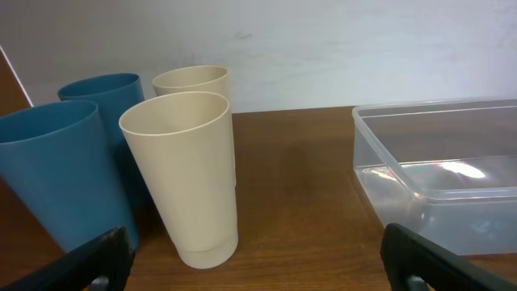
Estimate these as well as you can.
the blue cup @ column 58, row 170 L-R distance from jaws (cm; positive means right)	-16.2
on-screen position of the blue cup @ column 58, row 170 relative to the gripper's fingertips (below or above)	above
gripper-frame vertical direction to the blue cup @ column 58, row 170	down
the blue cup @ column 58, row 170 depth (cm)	21.0
